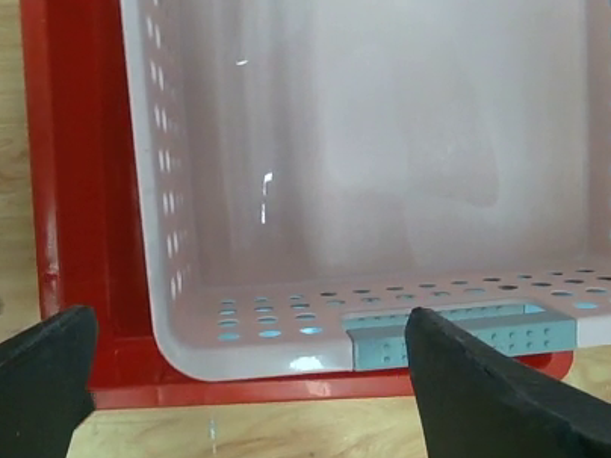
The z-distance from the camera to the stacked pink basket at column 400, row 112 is 0.37 m.
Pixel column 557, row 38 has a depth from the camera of 0.38 m.
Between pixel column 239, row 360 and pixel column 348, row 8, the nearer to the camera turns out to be pixel column 239, row 360.
